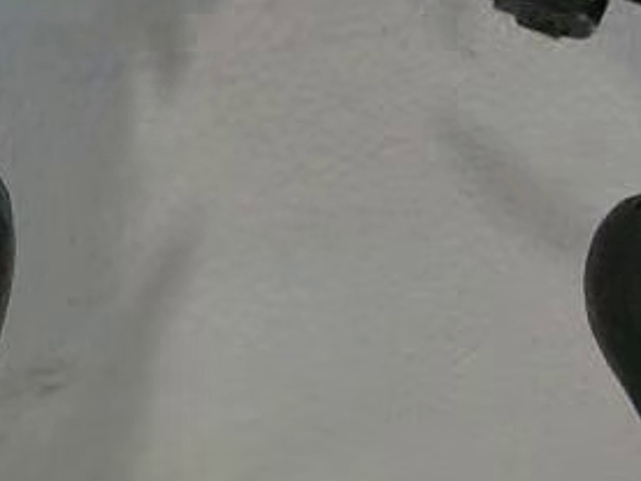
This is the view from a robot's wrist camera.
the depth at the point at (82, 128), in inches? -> Approximately 9.6 inches
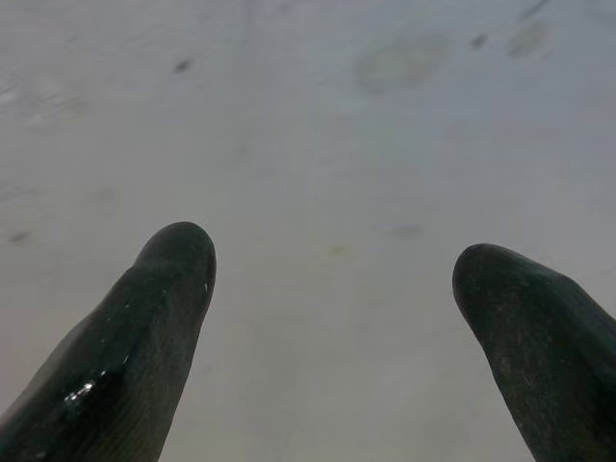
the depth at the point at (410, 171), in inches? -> Approximately 14.4 inches
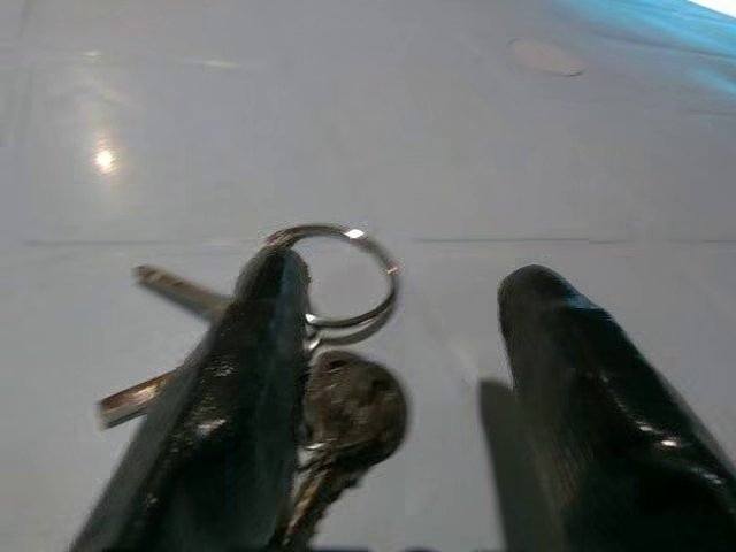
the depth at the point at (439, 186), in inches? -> Approximately 6.9 inches
